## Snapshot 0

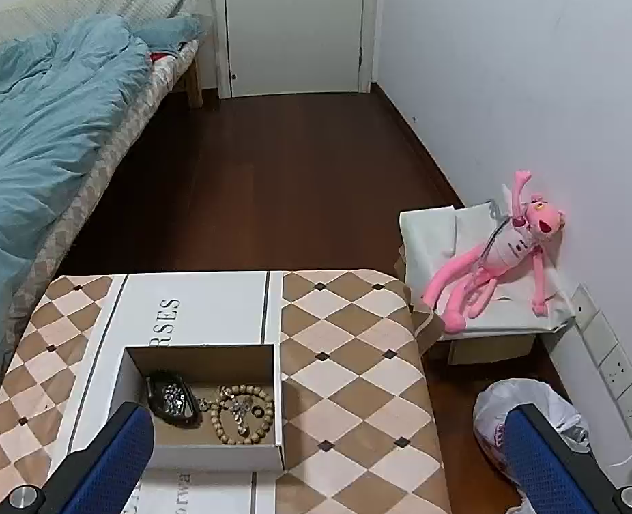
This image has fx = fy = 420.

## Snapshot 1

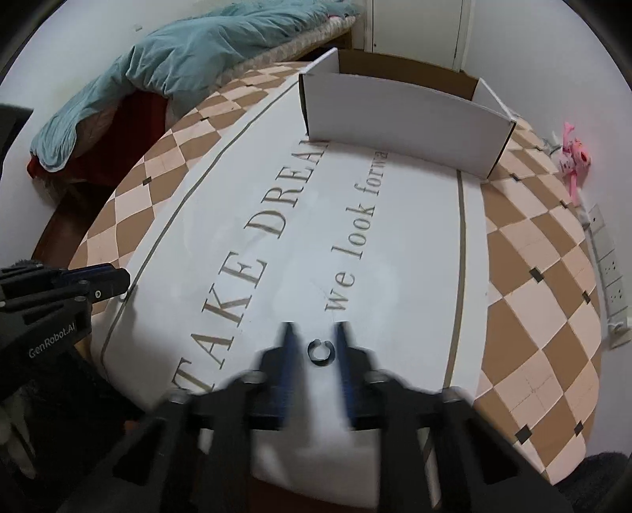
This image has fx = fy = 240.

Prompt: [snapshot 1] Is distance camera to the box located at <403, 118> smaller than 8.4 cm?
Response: No

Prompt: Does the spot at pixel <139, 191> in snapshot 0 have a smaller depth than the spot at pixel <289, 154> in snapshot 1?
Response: No

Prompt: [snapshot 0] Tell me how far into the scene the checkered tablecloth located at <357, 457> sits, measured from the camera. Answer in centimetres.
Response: About 41 cm

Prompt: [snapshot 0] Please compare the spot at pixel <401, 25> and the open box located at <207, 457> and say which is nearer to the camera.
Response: The open box located at <207, 457>

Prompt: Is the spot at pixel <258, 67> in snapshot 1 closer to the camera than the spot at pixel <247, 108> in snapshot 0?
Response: Yes

